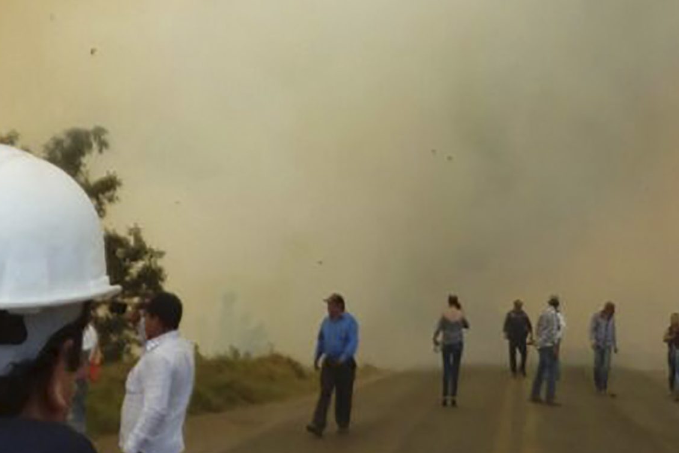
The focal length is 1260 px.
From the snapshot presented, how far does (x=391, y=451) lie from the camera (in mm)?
13604

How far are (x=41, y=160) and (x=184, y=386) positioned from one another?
4.56m

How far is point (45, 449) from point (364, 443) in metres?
13.1

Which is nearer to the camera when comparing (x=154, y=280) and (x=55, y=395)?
(x=55, y=395)

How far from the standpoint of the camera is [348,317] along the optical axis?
48.3 ft

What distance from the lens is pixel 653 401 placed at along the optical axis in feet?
70.9

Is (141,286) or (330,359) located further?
(141,286)

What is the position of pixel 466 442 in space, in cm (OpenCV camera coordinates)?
(148, 250, 1463)

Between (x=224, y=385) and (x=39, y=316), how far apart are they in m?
19.1

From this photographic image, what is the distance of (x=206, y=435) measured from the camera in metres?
15.1

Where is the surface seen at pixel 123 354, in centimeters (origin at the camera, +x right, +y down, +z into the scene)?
(-446, 264, 2633)

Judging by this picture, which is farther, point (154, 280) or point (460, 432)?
point (154, 280)

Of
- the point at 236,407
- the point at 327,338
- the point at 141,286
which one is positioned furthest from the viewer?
the point at 141,286

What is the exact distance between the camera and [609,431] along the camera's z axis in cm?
1615

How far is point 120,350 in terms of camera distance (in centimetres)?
2589

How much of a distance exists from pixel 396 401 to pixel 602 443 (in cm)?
573

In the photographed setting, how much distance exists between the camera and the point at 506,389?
2328cm

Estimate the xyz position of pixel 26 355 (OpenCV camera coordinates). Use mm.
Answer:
(-394, 163, 1613)

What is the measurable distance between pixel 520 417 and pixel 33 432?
1664cm

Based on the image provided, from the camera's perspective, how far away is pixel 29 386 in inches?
63.2

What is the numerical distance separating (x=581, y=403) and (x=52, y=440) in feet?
64.4

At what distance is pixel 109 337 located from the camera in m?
25.8

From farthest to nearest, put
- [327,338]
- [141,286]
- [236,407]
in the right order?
[141,286], [236,407], [327,338]
